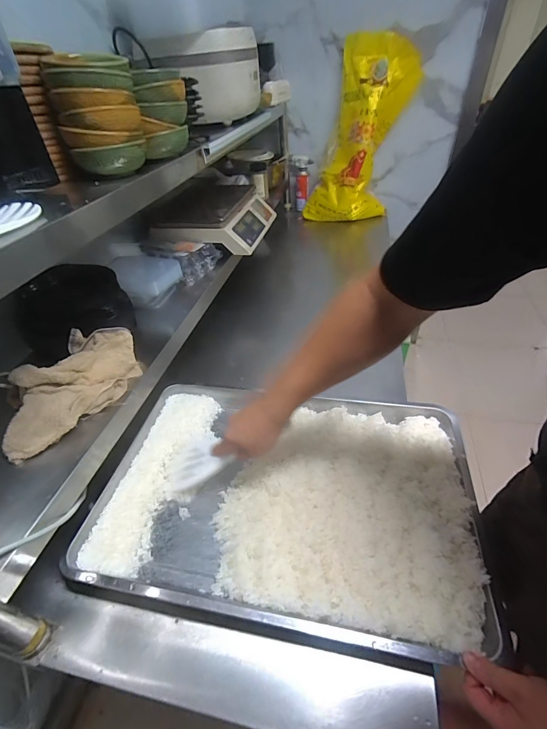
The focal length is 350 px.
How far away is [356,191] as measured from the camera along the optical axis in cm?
144.7

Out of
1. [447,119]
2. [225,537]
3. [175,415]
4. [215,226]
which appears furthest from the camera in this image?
[447,119]

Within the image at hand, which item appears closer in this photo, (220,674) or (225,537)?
(220,674)

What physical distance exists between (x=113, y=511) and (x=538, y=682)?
0.563 m

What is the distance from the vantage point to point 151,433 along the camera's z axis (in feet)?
2.208

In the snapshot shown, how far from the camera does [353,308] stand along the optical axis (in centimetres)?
41.4

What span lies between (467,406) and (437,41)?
144.1cm

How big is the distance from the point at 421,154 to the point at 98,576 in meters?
1.789

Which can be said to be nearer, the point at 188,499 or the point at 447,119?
the point at 188,499

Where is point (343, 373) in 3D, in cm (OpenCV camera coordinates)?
(9.1, 1.2, 45.2)

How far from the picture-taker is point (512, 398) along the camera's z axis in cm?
153.9

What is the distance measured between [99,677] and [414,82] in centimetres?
188.6

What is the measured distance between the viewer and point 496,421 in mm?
1530

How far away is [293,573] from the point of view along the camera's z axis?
45.9 centimetres

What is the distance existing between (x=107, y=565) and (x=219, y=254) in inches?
28.47

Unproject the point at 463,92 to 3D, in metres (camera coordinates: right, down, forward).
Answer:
(0.748, -1.074, 1.361)

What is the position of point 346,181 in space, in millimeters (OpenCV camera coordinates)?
(295, -735, 1391)

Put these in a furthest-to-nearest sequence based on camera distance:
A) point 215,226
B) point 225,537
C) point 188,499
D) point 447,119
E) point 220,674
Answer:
point 447,119 → point 215,226 → point 188,499 → point 225,537 → point 220,674

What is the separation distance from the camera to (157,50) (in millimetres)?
824

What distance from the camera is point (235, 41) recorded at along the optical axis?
0.853m

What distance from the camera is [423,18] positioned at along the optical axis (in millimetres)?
1214

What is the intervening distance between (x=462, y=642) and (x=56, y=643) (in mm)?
510

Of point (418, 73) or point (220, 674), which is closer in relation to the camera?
point (220, 674)
